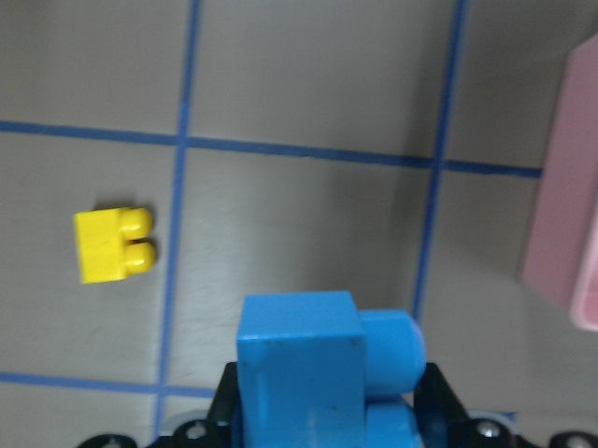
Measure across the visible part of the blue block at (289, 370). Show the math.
Physical size ≈ 3.7 cm
Edge pixels: (238, 370), (364, 370)
Apparent size = 364 - 238 = 126 px
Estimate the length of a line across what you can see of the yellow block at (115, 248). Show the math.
Physical size ≈ 6.4 cm
Edge pixels: (111, 209), (119, 279)
Apparent size = √((119 - 111)² + (279 - 209)²) = 70 px
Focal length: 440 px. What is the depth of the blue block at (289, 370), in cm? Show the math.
Distance from the camera = focal length · physical size / apparent size = 440 · 3.7 / 126 = 12.9 cm
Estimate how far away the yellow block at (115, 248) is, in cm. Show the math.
Distance from the camera = focal length · physical size / apparent size = 440 · 6.4 / 70 = 40.2 cm
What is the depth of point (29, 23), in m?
0.382
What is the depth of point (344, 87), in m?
0.395
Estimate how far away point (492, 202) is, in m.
0.414
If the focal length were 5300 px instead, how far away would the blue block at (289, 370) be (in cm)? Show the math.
Distance from the camera = focal length · physical size / apparent size = 5300 · 3.7 / 126 = 155.6 cm
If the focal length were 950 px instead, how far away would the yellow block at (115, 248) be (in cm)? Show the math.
Distance from the camera = focal length · physical size / apparent size = 950 · 6.4 / 70 = 86.9 cm
